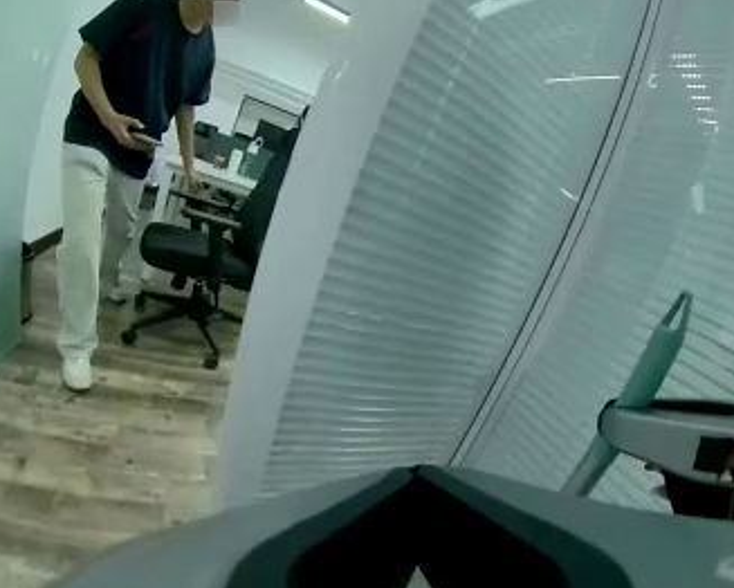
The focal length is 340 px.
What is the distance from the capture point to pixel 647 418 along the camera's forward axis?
144 mm

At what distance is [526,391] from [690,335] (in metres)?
0.300

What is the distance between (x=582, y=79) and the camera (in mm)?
454

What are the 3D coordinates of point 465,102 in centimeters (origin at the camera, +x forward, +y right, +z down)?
(41.6, 12.9, -26.4)

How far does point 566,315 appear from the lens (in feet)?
1.769

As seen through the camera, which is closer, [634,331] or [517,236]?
[634,331]

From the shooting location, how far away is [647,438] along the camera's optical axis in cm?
14.1

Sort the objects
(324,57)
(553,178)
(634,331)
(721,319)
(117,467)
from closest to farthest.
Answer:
(721,319) → (634,331) → (553,178) → (117,467) → (324,57)

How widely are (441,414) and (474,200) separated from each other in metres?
0.395

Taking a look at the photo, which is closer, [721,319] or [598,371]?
[721,319]

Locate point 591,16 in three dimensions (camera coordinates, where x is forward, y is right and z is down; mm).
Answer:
(412, 367, -484)

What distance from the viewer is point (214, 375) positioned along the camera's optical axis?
1.436 metres

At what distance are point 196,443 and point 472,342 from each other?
0.999m

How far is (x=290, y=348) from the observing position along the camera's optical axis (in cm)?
43.0

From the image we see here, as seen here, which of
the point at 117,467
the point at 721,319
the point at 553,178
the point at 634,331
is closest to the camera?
the point at 721,319

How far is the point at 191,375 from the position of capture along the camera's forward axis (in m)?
1.375

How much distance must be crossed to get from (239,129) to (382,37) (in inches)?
182.63

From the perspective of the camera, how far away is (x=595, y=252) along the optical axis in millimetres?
509

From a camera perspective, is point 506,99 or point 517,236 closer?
point 506,99

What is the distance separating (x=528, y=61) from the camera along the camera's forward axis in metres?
0.418

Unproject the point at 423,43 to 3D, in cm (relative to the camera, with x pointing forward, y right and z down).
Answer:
(36.5, 6.3, -31.2)

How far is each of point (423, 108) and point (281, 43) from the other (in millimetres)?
4688

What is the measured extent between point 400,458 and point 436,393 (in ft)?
0.509
